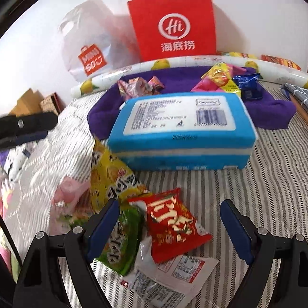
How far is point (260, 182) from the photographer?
0.14 metres

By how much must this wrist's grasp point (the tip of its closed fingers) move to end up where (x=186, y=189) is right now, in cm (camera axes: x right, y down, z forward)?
(2.1, -0.3, 3.1)

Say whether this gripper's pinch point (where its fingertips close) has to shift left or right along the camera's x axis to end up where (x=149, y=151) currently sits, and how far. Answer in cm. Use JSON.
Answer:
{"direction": "left", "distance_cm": 2.0}

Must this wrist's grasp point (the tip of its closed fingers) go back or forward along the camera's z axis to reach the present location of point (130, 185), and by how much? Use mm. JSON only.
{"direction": "forward", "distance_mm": 24}

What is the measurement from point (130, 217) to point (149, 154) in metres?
0.07

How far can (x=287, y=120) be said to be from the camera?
16.2 centimetres

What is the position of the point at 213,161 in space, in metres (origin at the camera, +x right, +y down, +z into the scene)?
(0.064, 0.007, 0.150)

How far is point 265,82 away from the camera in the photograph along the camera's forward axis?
0.30m

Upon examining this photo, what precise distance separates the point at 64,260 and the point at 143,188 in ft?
0.50

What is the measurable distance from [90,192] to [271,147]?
0.836ft

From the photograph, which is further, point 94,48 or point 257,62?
point 94,48

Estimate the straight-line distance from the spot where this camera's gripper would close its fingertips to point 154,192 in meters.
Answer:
0.04

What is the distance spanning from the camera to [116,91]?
12.06 inches

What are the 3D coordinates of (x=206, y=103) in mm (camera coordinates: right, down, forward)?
(60, -60, 155)

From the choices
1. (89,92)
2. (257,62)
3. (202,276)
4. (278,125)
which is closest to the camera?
(202,276)

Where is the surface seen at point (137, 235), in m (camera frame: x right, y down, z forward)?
(-0.019, 0.083, 0.132)

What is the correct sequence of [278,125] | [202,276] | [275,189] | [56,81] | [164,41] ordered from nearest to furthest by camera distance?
1. [202,276]
2. [275,189]
3. [278,125]
4. [164,41]
5. [56,81]

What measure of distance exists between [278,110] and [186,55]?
31.0cm

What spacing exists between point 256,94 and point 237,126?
0.16 m

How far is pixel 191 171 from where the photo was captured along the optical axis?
0.17 m

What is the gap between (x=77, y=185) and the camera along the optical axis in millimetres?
166

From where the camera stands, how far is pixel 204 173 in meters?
0.16

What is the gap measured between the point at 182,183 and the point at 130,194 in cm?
6.1

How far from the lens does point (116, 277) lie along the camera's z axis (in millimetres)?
108

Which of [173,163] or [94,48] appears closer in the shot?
[173,163]

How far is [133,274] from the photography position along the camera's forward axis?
0.10 m

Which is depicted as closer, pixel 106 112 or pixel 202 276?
pixel 202 276
